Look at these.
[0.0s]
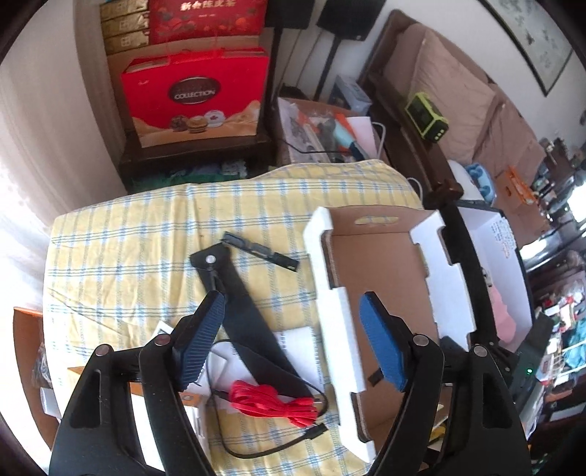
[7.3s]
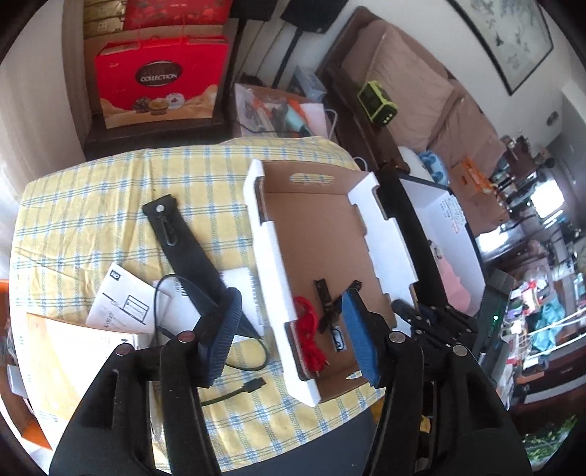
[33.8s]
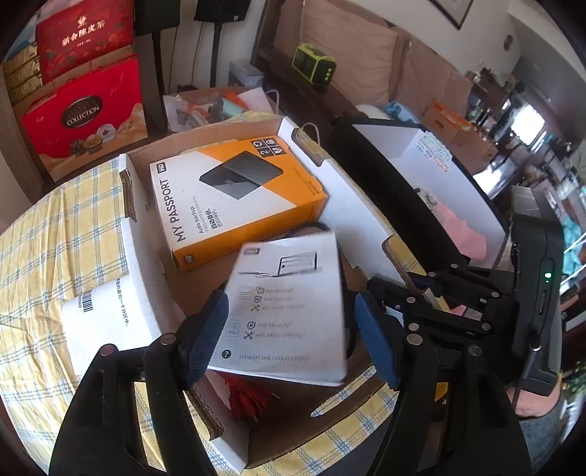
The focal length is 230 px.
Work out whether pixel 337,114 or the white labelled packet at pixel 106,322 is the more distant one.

Pixel 337,114

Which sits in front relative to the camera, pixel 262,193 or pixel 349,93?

Pixel 262,193

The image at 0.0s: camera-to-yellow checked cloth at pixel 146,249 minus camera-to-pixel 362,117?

-0.460 m

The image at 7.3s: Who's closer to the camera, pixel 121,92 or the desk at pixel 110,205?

The desk at pixel 110,205

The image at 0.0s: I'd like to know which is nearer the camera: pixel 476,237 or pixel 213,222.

Pixel 213,222

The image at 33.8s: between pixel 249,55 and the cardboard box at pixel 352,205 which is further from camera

Pixel 249,55

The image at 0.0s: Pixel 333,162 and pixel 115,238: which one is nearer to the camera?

Pixel 115,238

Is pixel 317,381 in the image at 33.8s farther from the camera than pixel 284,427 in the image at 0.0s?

No

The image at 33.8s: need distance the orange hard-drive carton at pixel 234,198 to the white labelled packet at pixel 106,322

0.153 m

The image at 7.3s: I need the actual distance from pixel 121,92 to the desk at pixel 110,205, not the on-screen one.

0.388 m

